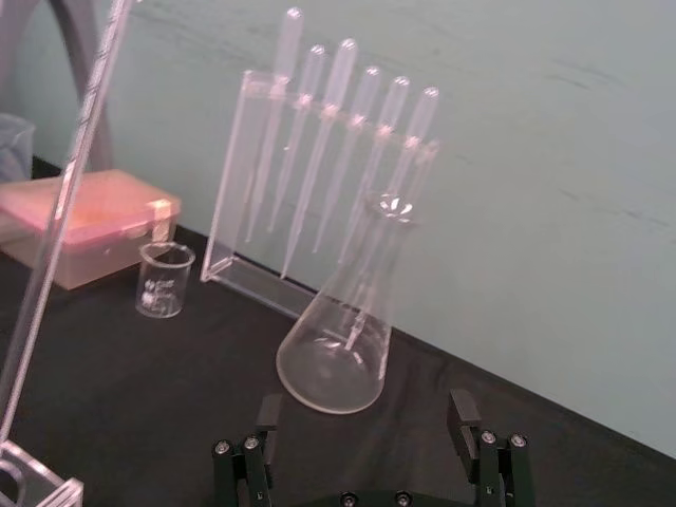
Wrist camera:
depth to the spot at (173, 332)	13 inches
the spot at (281, 66) camera depth	13 inches
the spot at (598, 24) vs the spot at (239, 210) nearer camera	The spot at (239, 210)
the spot at (416, 375) distance from lens	15 inches
